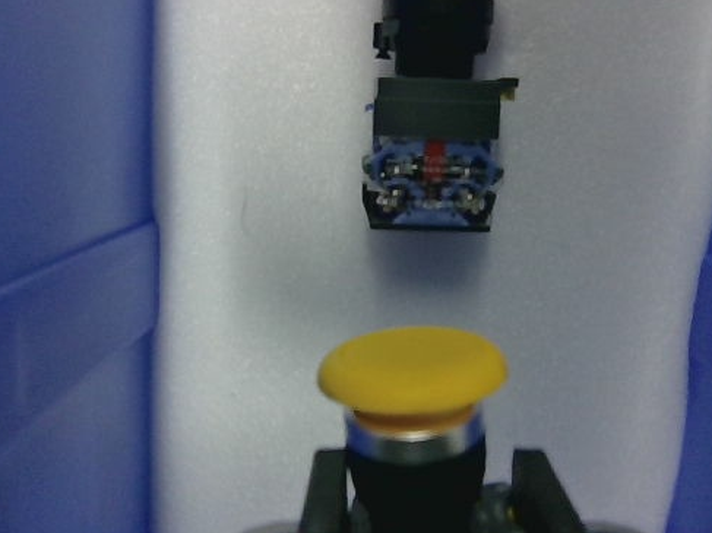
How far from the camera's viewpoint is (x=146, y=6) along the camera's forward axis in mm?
196

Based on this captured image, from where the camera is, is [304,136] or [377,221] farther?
[304,136]

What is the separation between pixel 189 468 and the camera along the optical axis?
23.5 cm

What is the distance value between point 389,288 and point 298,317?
30mm

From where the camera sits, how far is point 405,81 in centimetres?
16.8

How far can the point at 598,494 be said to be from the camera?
0.772 ft

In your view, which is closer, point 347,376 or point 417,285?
point 347,376

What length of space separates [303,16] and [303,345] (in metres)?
0.100

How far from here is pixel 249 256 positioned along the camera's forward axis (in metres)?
0.211

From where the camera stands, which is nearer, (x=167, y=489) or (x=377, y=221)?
(x=377, y=221)

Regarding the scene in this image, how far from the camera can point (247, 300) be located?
0.215 m

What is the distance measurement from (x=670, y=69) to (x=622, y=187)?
3.8 centimetres

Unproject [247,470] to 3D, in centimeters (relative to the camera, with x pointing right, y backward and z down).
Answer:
(-3.6, -23.5, 6.9)

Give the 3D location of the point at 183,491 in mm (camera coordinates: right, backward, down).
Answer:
(-58, -237, 76)

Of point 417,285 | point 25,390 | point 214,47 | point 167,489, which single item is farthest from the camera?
point 167,489

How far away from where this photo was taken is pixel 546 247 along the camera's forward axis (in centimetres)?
21.0

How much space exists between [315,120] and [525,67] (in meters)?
0.064

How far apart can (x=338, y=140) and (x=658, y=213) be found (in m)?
0.102

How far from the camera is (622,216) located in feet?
0.679

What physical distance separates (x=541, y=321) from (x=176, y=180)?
0.399 feet

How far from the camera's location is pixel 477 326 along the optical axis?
0.218 m

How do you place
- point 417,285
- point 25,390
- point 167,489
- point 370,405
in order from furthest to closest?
point 167,489, point 417,285, point 25,390, point 370,405

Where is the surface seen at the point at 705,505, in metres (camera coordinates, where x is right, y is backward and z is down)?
(0.113, -0.217, 0.078)
